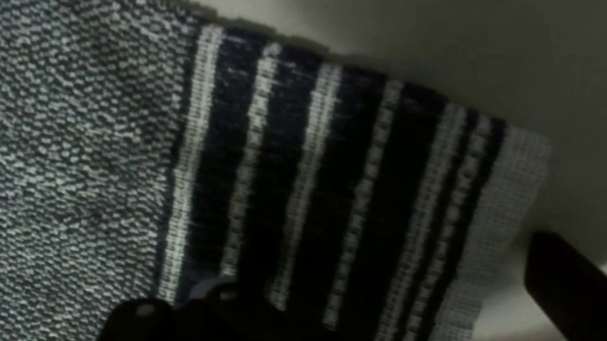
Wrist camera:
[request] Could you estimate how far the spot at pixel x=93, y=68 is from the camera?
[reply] Roughly 0.157 m.
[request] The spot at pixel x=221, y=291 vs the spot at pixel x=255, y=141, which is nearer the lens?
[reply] The spot at pixel x=221, y=291, I think.
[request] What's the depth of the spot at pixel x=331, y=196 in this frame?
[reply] Roughly 0.152 m from the viewpoint.
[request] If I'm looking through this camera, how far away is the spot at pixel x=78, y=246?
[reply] Somewhere near 0.164 m.
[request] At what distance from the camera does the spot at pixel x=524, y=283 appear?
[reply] 0.160 m or so.
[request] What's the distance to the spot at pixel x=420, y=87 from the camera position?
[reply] About 0.146 m from the camera.
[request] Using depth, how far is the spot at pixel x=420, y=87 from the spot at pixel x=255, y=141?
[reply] Around 0.054 m, point to point.
